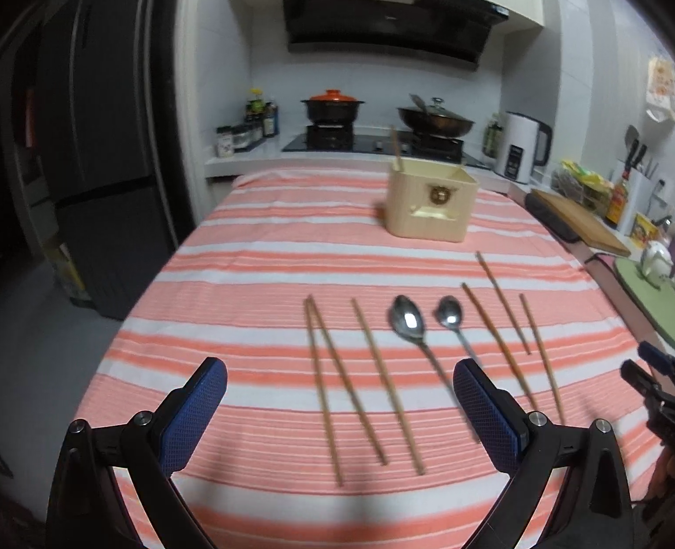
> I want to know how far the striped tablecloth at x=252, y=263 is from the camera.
42.2 centimeters
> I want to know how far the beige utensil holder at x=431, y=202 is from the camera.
45.6 centimeters
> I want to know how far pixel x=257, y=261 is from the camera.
42.7 centimeters
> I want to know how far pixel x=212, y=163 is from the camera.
77.0 centimeters
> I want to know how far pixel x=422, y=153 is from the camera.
90.2 centimeters
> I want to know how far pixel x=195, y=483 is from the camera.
16.2 centimeters
